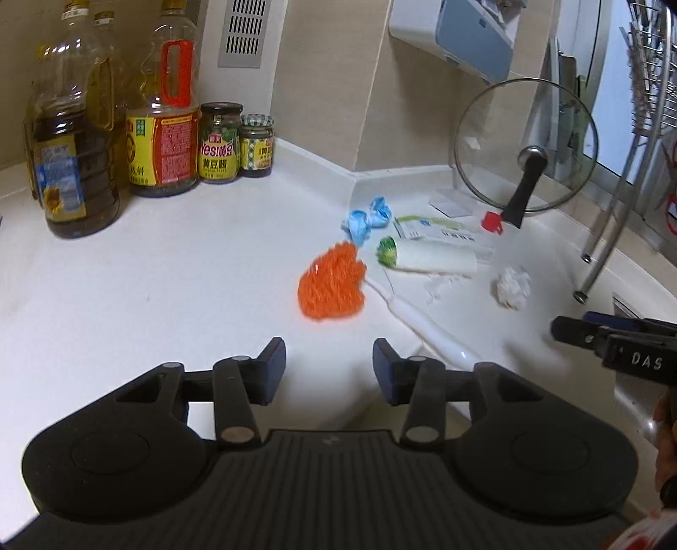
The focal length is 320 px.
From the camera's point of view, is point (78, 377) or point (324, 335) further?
point (324, 335)

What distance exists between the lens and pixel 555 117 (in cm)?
54.0

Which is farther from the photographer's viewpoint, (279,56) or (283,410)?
(279,56)

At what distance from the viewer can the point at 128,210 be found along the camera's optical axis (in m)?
0.361

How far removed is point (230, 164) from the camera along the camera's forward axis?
449 millimetres

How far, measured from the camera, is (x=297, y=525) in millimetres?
37

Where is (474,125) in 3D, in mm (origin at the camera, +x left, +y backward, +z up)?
(-331, -615, 327)

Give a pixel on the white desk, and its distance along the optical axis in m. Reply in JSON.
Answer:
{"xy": [127, 296], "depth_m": 0.245}

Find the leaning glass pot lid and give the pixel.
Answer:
[525, 146]

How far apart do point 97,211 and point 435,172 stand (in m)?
0.563

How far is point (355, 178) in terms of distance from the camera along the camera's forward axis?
423mm

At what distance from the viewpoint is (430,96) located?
0.447 m

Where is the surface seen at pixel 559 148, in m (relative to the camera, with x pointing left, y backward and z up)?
(-0.552, -0.569, 0.289)

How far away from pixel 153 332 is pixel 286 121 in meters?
0.416

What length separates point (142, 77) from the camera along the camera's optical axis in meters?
0.304

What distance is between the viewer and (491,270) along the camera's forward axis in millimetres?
401

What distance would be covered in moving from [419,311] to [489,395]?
0.722ft

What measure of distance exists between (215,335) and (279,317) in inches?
2.28

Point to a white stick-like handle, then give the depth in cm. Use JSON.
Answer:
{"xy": [417, 317], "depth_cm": 28.2}

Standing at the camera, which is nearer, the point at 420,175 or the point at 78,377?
the point at 78,377
